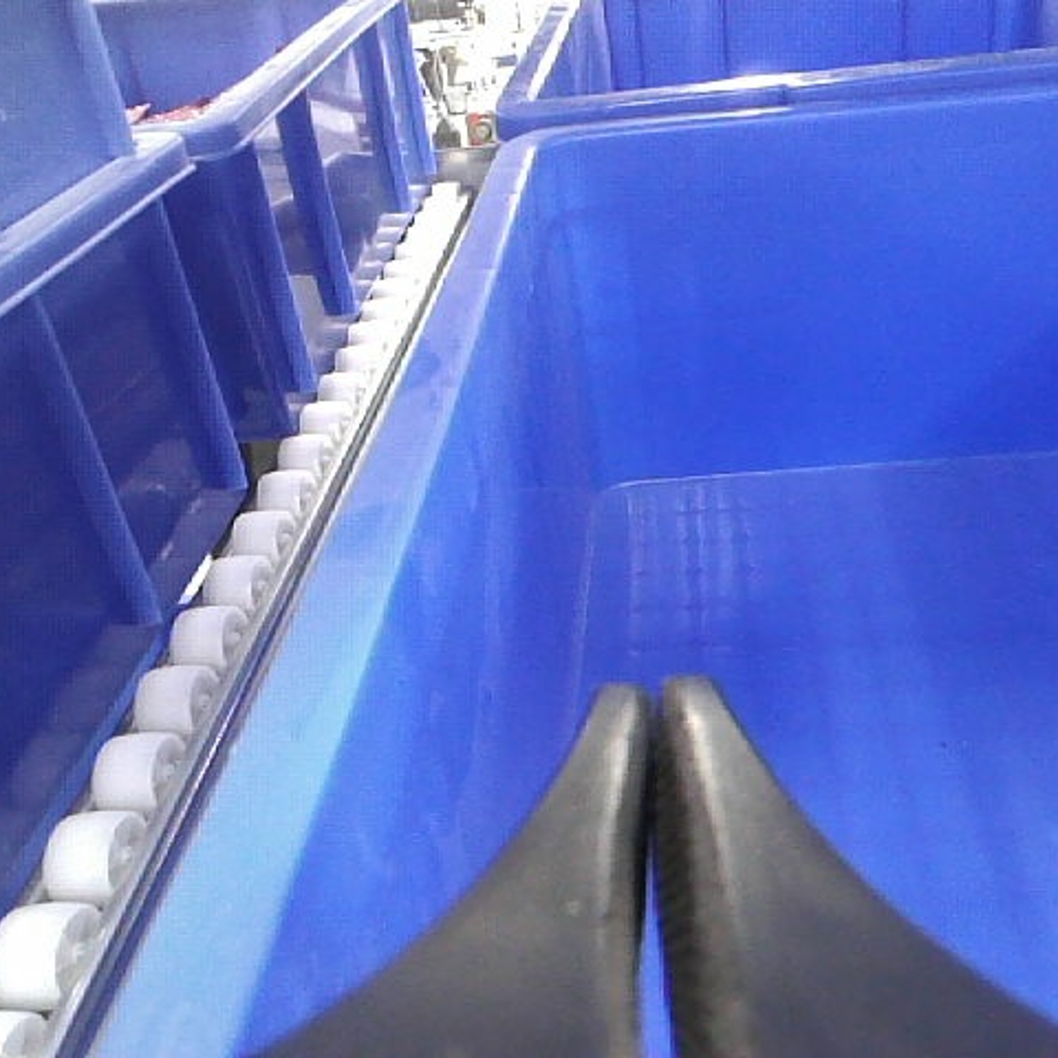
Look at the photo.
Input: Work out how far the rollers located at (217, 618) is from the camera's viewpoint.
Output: 0.445m
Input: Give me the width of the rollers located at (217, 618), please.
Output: 0.026m
